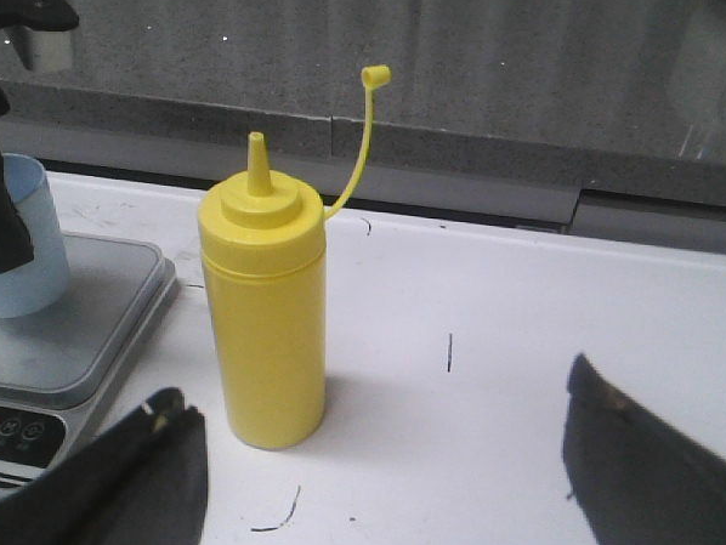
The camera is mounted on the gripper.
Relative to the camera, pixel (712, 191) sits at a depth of 49.1 cm.
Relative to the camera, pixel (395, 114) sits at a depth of 52.0 cm.
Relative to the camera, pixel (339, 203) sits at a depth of 31.4 cm.
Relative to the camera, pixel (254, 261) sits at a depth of 27.3 cm.
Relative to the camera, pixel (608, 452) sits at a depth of 8.8 cm.
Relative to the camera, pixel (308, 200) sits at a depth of 29.3 cm.
